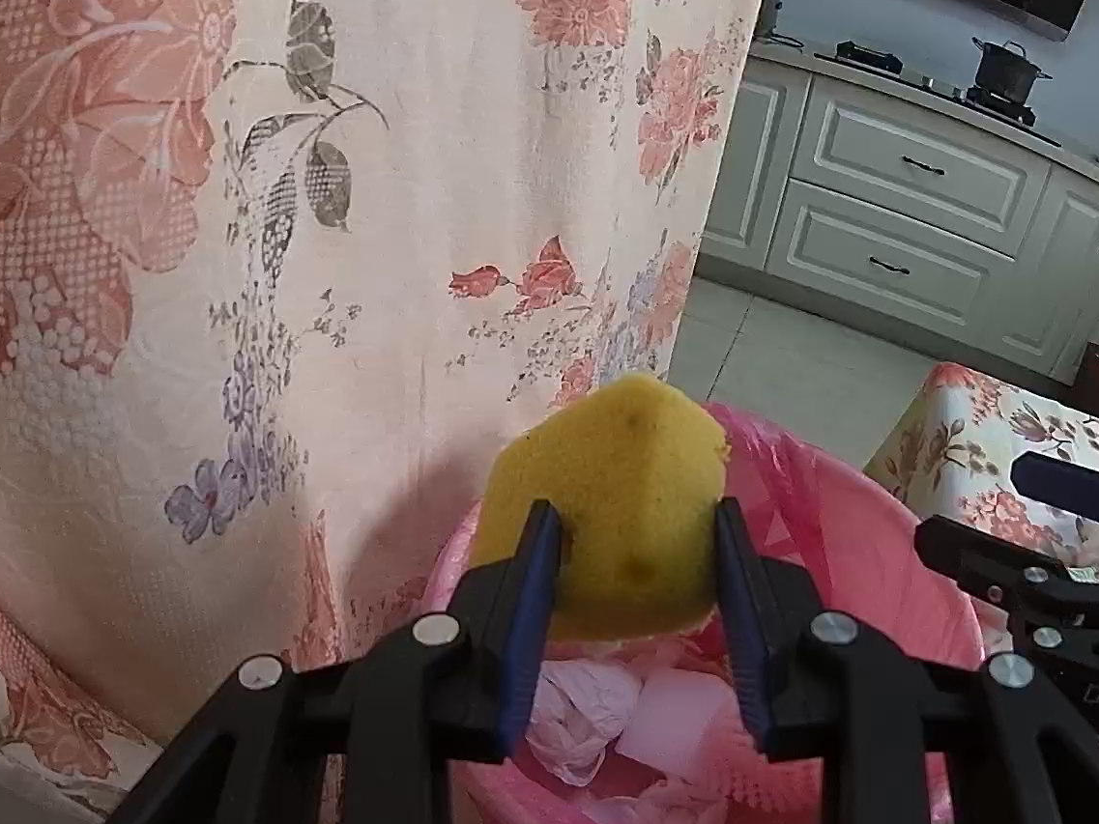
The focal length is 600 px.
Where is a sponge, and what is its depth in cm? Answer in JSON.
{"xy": [628, 511], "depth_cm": 10.9}
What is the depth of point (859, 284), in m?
1.717
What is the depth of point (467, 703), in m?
0.067
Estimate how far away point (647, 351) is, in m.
0.610
